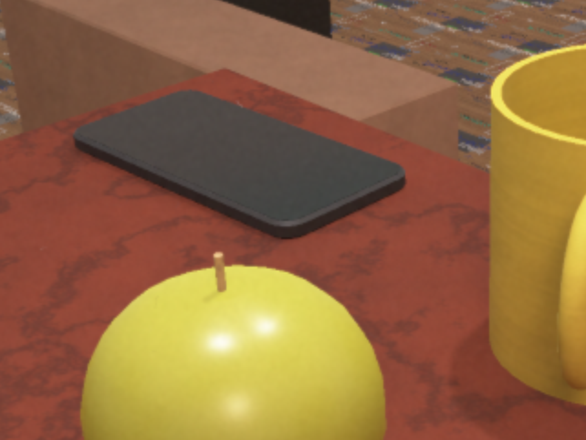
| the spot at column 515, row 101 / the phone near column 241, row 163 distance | 0.174 m |
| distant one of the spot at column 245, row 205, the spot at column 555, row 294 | the spot at column 245, row 205 |
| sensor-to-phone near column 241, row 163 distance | 0.608 m |
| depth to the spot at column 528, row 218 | 0.426 m |
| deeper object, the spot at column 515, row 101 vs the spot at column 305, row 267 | the spot at column 305, row 267 |
